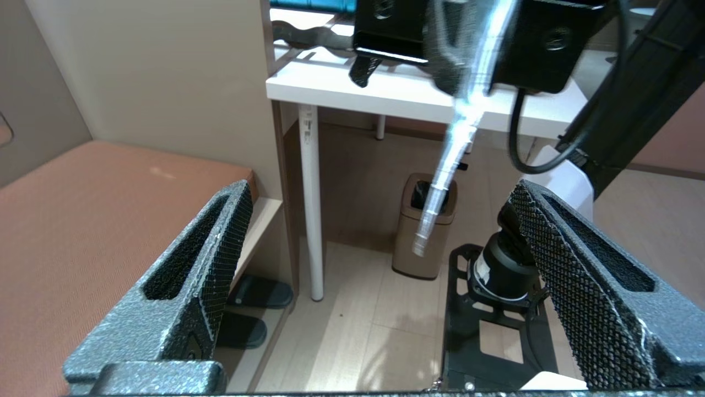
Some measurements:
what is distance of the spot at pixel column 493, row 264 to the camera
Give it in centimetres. Approx. 51.3 cm.
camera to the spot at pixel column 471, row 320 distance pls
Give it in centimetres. Approx. 51.1 cm.
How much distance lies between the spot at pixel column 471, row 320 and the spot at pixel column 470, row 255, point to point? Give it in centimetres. Approx. 11.1 cm.
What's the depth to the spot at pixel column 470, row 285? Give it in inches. Approx. 21.4 in.
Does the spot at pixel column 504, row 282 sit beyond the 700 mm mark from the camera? No.
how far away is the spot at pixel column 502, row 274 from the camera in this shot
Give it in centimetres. Approx. 50.5 cm.
